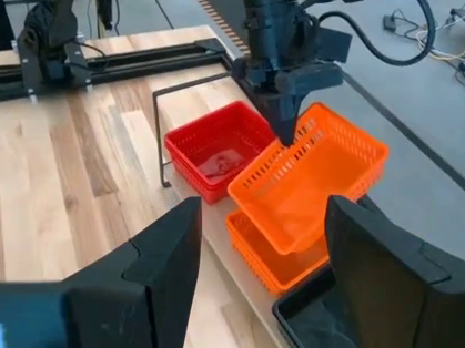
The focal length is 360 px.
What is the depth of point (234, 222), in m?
0.476
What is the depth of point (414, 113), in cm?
227.7
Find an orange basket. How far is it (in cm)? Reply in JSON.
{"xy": [260, 265], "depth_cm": 44.3}
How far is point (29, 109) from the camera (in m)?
0.692
